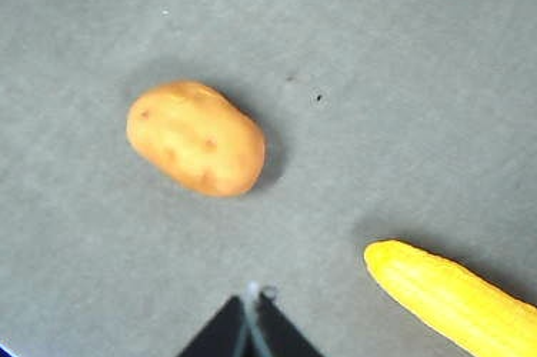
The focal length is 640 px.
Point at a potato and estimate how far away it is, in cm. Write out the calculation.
Position in the image: (197, 140)
Endpoints: (140, 95), (256, 180)
Span in pixels = √((256 − 140)² + (180 − 95)²) = 144 px
Actual span ≈ 9.0 cm
Distance = focal length × actual span ÷ span in pixels = 640 × 9.0 ÷ 144 = 40.0 cm
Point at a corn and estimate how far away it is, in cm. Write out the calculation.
Position in the image: (470, 319)
Endpoints: (450, 340), (491, 283)
Span in pixels = √((491 − 450)² + (340 − 283)²) = 70 px
Actual span ≈ 4.1 cm
Distance = focal length × actual span ÷ span in pixels = 640 × 4.1 ÷ 70 = 37.5 cm
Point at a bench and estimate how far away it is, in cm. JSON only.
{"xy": [426, 17], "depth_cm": 45.3}
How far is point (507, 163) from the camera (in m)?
0.430
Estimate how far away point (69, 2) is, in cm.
46.2
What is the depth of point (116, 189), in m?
0.433
